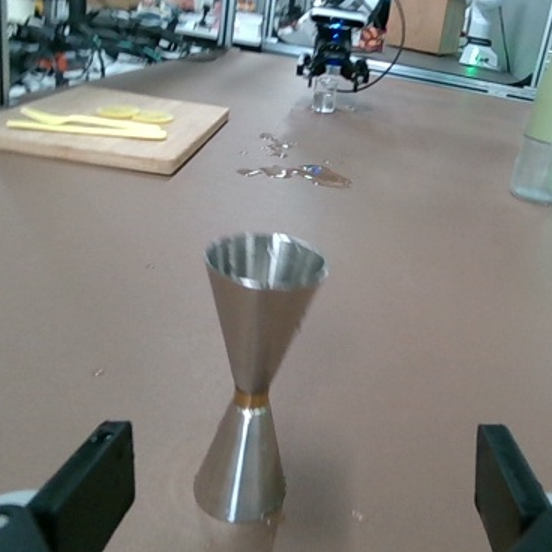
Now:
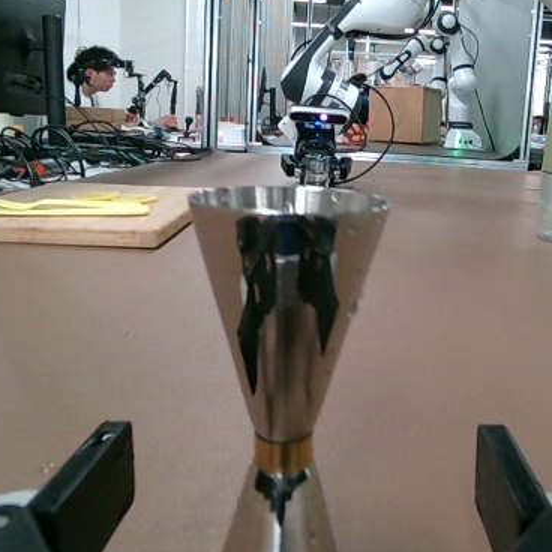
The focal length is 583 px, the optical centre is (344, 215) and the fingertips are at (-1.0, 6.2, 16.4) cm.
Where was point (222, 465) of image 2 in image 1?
[214, 383]
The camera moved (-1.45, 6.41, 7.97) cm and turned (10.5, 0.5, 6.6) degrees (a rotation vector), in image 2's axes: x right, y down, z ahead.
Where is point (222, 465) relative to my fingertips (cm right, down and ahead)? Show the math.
In image 1: (214, 383)
Lens distortion: small
With the camera's turn undone = (214, 383) rotated by (-10.5, -0.5, -6.6) degrees = (227, 523)
Parallax in y = 523 - 465 = 58 px
Pixels from centre = 523 - 215 = 308 px
Depth = (focal length × move down - pixels from centre × move ahead) / parallax = (583 × 6.41 - 308 × 7.97) / 58 = (3737.03 - 2454.76) / 58 = 1282.27 / 58 = 22.1 cm
Right of the camera = (x - centre x) × depth / focal length = (222 - 344) × 22.1 / 583 = -4.6 cm
Down from the camera = (y - centre y) × depth / focal length = (465 - 215) × 22.1 / 583 = 9.5 cm
From the fingertips = (right, down, depth) - fingertips = (-4.6, 9.5, 22.1) - (-1.0, 6.2, 16.4) = (-3.6, 3.3, 5.7) cm
If I closed now, would that point be between the fingertips? no
